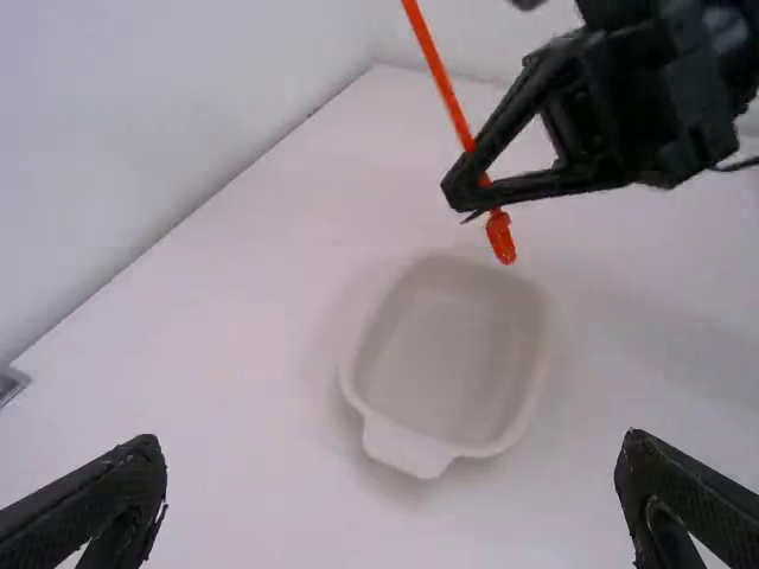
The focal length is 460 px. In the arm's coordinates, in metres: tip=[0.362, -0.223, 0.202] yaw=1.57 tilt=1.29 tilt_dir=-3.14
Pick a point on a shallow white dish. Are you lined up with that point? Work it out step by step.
Shallow white dish: at (357, 379)
Spot straight below the gripper: below the image
Error right in the image ≈ -0.028 m
Error up in the image ≈ 0.174 m
Image right, in the arm's axes = (cos(yaw), sin(yaw)) = (cos(1.57), sin(1.57)) = (0.001, 1.000)
Image up, in the arm's axes = (-sin(yaw), cos(yaw)) = (-1.000, 0.001)
Move = error right × image right + error up × image up = -0.028 × (0.001, 1.000) + 0.174 × (-1.000, 0.001) = (-0.174, -0.028) m
New position = tip + move = (0.362, -0.223) + (-0.174, -0.028) = (0.188, -0.251) m
Distance to move = √((-0.174)² + (-0.028)²) = 0.176 m
Lined up (within 0.02 m)? 0.176 ≥ 0.02, so no
